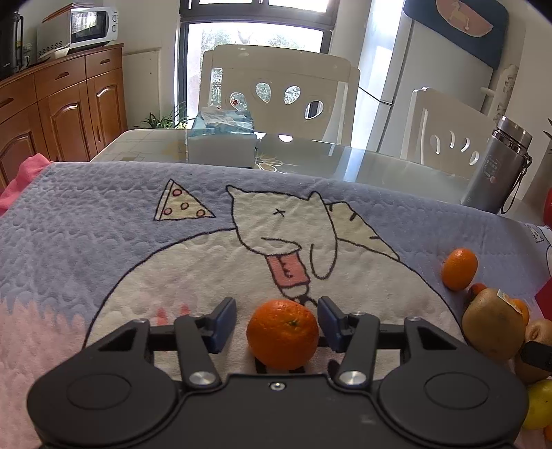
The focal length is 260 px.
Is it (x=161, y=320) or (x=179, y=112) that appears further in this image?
(x=179, y=112)

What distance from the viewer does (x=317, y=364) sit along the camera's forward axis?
0.142 metres

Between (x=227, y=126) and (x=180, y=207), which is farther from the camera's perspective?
(x=227, y=126)

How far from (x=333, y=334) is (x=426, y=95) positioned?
0.657 metres

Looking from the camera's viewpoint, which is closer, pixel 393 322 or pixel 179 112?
pixel 393 322

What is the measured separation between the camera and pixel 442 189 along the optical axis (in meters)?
0.405

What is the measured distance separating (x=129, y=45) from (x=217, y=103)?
1486 mm

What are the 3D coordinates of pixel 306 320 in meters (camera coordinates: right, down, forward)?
(0.016, 0.042, 0.133)

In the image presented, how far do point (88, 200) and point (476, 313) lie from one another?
0.368 metres

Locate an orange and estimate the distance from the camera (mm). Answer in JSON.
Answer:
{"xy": [283, 333], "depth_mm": 127}

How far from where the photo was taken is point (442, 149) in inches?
22.40

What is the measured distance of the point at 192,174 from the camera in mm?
249

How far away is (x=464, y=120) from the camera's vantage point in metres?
0.524

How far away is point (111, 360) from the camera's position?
59mm

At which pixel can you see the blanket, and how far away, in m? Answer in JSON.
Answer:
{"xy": [86, 214], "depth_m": 0.196}

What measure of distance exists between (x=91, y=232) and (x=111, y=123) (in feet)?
5.205

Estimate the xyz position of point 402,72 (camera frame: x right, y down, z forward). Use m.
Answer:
(0.519, -0.698, 0.803)

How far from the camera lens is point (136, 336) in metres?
0.076

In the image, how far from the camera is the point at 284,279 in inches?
7.23
